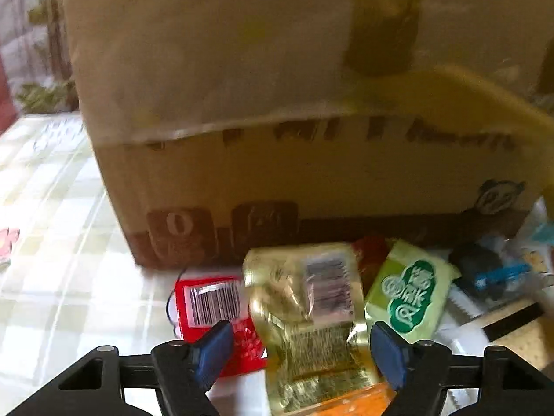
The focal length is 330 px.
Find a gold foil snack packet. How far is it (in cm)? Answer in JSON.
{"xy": [306, 296], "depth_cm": 16.0}
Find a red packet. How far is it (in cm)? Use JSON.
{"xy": [205, 300], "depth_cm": 17.3}
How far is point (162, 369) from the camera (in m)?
0.081
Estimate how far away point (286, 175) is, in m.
0.155
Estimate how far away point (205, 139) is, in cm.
13.0
